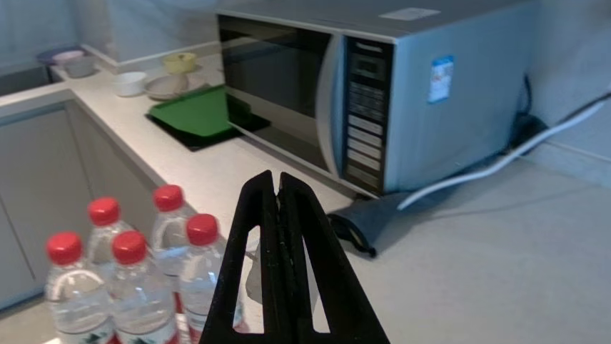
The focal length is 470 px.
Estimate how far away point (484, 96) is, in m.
0.724
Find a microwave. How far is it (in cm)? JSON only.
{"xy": [373, 70], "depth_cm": 63.3}
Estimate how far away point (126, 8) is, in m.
1.403
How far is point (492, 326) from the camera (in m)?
0.545
